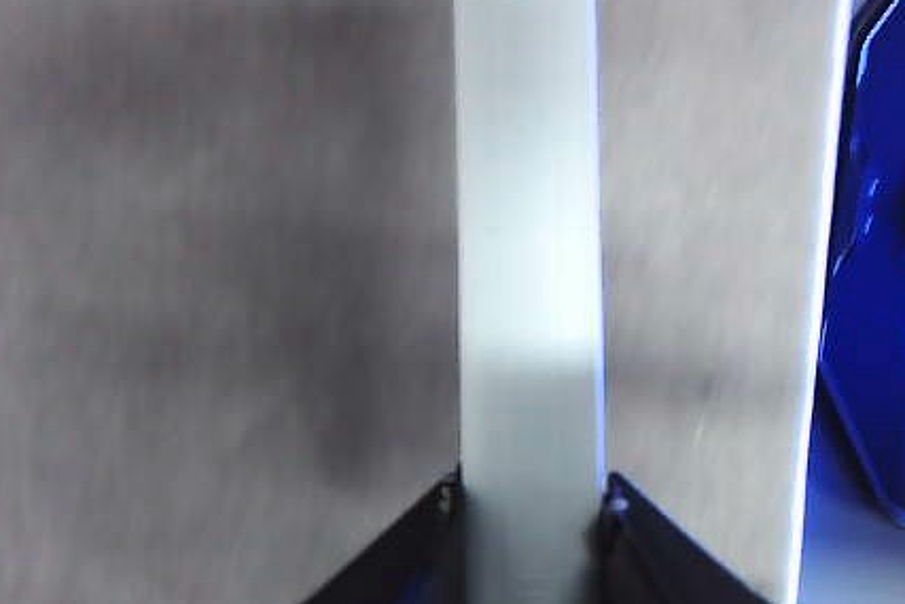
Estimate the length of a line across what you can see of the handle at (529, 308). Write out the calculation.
Actual size ≈ 1.7 cm
Edges: (458, 309), (600, 308)
Apparent size = √((600 - 458)² + (309 - 308)²) = 142 px
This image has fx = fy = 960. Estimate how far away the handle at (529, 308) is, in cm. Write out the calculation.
Depth = focal length × actual size / apparent size = 960 × 1.7 / 142 = 11.5 cm
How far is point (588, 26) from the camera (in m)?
0.116
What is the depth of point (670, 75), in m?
0.219
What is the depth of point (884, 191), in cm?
92.9
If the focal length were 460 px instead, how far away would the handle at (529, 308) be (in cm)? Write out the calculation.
Depth = focal length × actual size / apparent size = 460 × 1.7 / 142 = 5.5 cm
